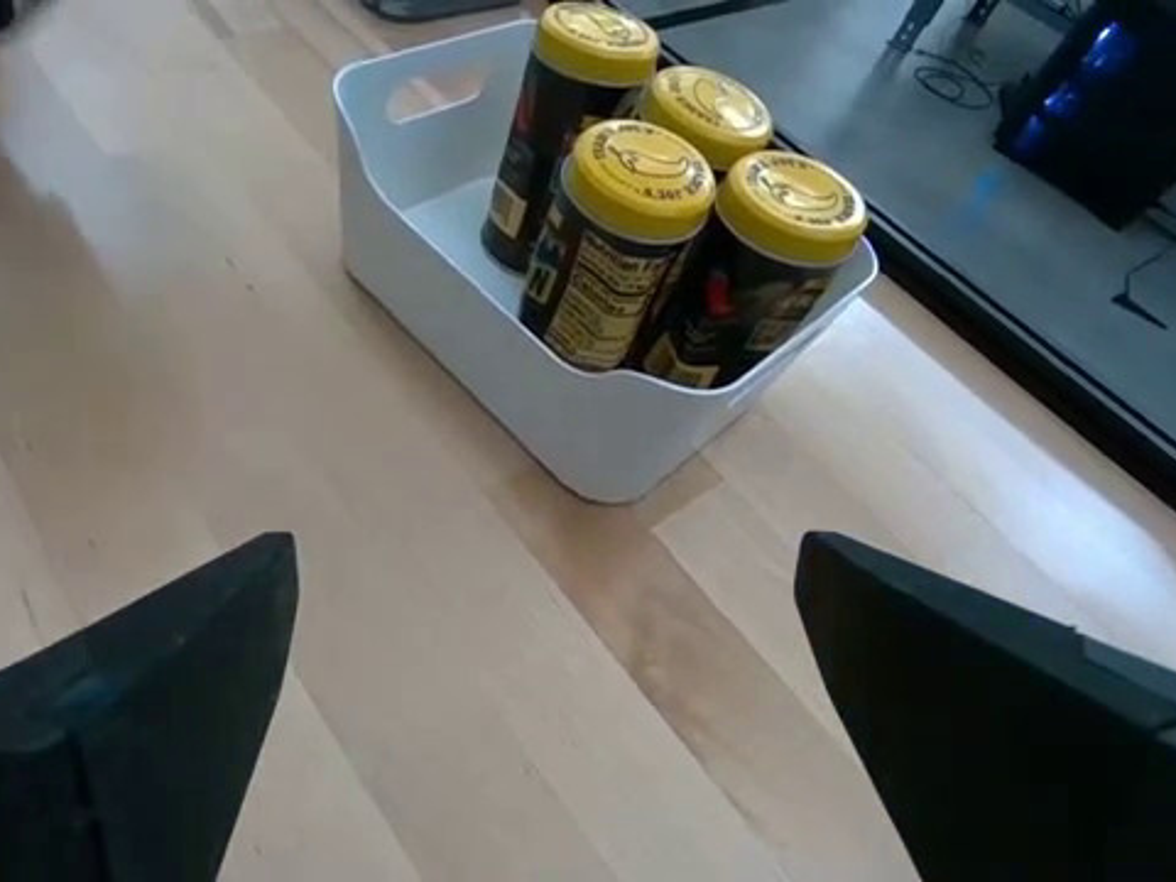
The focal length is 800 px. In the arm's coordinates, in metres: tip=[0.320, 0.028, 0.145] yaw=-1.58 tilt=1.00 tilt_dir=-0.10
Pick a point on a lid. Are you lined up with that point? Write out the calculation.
Lid: pixel (792, 209)
Where the gripper would land if lowered vertically: (440, 816)
Gap right in the image ≈ 0.099 m
Gap up in the image ≈ 0.164 m
Image right, in the arm's axes = (cos(yaw), sin(yaw)) = (cos(-1.58), sin(-1.58)) = (-0.009, -1.000)
Image up, in the arm's axes = (-sin(yaw), cos(yaw)) = (1.000, -0.009)
Move = gap right × image right + gap up × image up = 0.099 × (-0.009, -1.000) + 0.164 × (1.000, -0.009) = (0.163, -0.100) m
Goal = tip + move = (0.320, 0.028) + (0.163, -0.100) = (0.483, -0.072) m
Distance to move = √(0.163² + (-0.100)²) = 0.191 m
Lined up (within 0.02 m)? 0.191 ≥ 0.02, so no
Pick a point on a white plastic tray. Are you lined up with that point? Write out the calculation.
White plastic tray: pixel (613, 427)
Where the gripper would land if lowered vertically: (440, 816)
Gap right in the image ≈ 0.051 m
Gap up in the image ≈ 0.114 m
Image right, in the arm's axes = (cos(yaw), sin(yaw)) = (cos(-1.58), sin(-1.58)) = (-0.009, -1.000)
Image up, in the arm's axes = (-sin(yaw), cos(yaw)) = (1.000, -0.009)
Move = gap right × image right + gap up × image up = 0.051 × (-0.009, -1.000) + 0.114 × (1.000, -0.009) = (0.114, -0.052) m
Goal = tip + move = (0.320, 0.028) + (0.114, -0.052) = (0.434, -0.024) m
Distance to move = √(0.114² + (-0.052)²) = 0.125 m
Lined up (within 0.02 m)? 0.125 ≥ 0.02, so no
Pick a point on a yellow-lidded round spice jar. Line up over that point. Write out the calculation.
Yellow-lidded round spice jar: pixel (635, 194)
Where the gripper would land if lowered vertically: (440, 816)
Gap right in the image ≈ 0.045 m
Gap up in the image ≈ 0.157 m
Image right, in the arm's axes = (cos(yaw), sin(yaw)) = (cos(-1.58), sin(-1.58)) = (-0.009, -1.000)
Image up, in the arm's axes = (-sin(yaw), cos(yaw)) = (1.000, -0.009)
Move = gap right × image right + gap up × image up = 0.045 × (-0.009, -1.000) + 0.157 × (1.000, -0.009) = (0.157, -0.046) m
Goal = tip + move = (0.320, 0.028) + (0.157, -0.046) = (0.477, -0.018) m
Distance to move = √(0.157² + (-0.046)²) = 0.164 m
Lined up before moving (within 0.02 m)? 0.164 ≥ 0.02, so no
